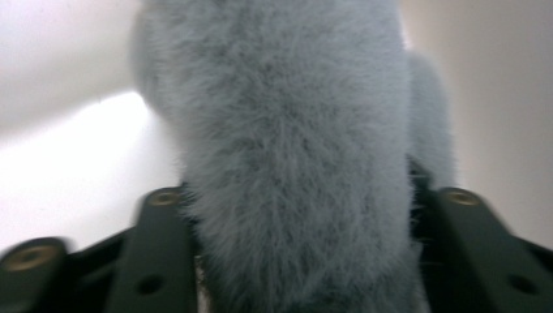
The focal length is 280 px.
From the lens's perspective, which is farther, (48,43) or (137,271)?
(48,43)

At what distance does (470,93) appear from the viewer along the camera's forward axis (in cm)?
15.9

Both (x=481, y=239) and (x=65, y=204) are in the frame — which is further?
(x=65, y=204)

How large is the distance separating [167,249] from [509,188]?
0.182m

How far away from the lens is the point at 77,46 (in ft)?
0.397

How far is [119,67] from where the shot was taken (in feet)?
0.375

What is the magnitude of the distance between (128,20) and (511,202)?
0.213m

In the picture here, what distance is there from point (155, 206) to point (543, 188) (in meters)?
0.205

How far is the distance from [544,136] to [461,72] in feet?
0.212

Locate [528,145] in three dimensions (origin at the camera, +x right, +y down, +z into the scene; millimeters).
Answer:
(147, -6, 163)

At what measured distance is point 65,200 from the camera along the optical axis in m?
0.113

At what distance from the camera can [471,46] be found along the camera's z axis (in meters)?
0.162

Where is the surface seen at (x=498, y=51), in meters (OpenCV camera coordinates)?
(0.132, -0.062, 0.165)

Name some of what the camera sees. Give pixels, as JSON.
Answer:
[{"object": "grey fur", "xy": [292, 111]}]

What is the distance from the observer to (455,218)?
6.8 cm

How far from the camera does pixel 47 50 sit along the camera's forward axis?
118mm

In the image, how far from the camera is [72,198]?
0.373 ft

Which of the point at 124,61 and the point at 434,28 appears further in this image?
the point at 434,28
